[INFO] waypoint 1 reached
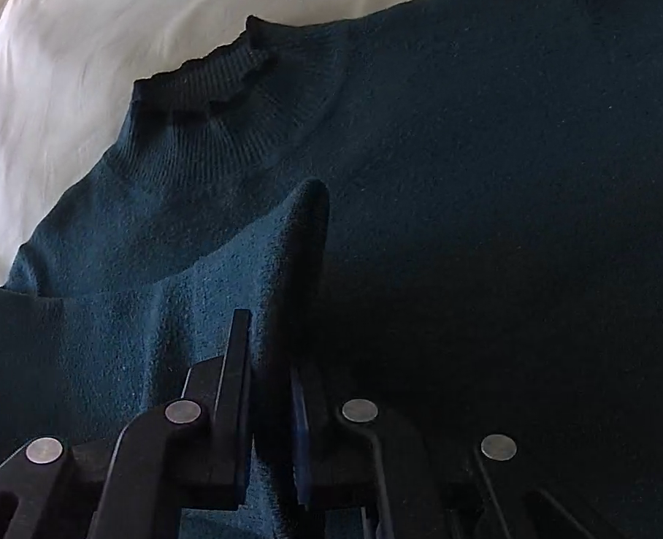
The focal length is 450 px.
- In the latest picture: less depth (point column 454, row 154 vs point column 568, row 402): Point column 568, row 402
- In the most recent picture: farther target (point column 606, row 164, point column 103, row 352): Point column 103, row 352
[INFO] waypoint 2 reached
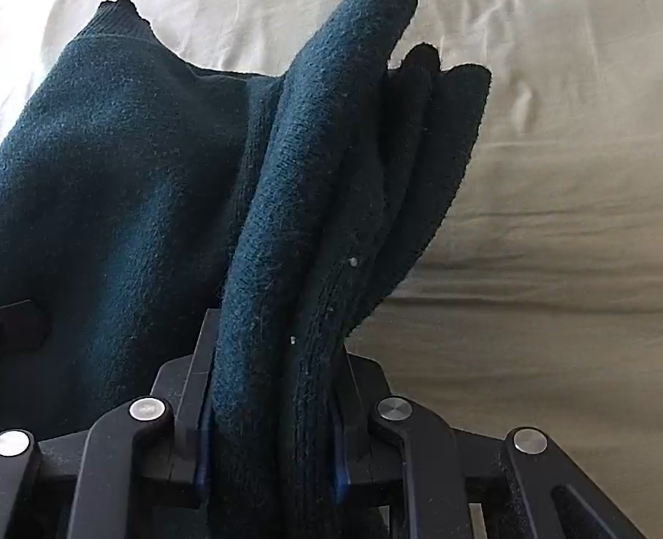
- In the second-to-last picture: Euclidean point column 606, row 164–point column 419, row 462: 15.9 centimetres
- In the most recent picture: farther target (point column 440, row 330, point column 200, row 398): Point column 440, row 330
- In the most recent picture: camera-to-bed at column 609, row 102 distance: 22.4 centimetres
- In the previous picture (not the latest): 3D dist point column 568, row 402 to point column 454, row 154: 12.0 centimetres
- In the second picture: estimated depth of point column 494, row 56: 25.9 centimetres
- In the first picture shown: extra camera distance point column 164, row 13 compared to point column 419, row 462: 27.3 centimetres
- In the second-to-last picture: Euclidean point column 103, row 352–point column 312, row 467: 19.5 centimetres
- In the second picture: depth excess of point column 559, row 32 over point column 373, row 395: 16.2 centimetres
